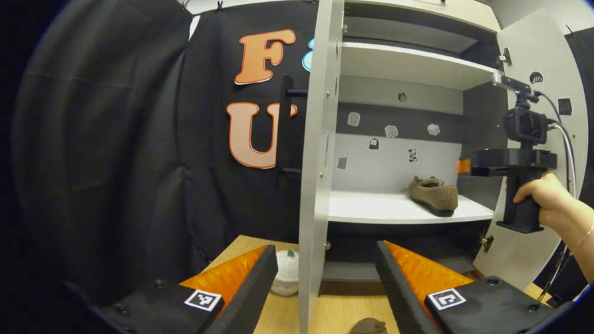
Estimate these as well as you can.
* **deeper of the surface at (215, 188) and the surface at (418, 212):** The surface at (215, 188).
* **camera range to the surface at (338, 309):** 46.7cm.
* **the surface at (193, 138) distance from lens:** 98.1cm.
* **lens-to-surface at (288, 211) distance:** 97.1cm.
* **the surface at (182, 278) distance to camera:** 83.0cm.
